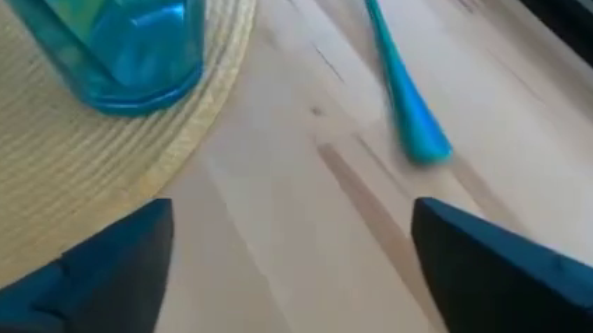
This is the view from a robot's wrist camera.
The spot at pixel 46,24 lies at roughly 0.137 m from the camera.
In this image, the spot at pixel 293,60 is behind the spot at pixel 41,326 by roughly 0.165 m.
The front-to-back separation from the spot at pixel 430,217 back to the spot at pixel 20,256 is 0.059 m.
